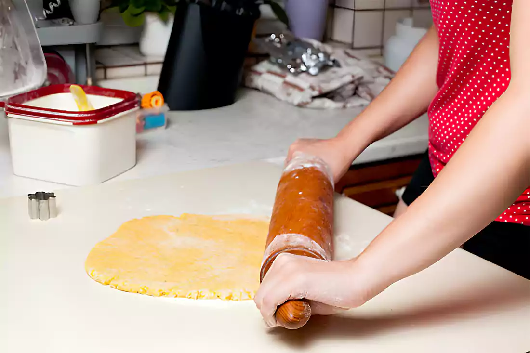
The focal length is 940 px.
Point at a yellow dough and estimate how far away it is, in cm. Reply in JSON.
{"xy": [183, 257], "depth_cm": 112.1}
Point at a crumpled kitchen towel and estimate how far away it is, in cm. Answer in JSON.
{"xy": [324, 84], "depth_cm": 181.2}
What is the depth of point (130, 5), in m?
1.83
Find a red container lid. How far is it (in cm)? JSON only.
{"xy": [69, 114], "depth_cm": 129.7}
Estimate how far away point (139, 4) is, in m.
1.82
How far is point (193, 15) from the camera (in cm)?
169.3
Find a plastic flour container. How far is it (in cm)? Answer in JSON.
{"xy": [72, 134], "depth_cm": 130.7}
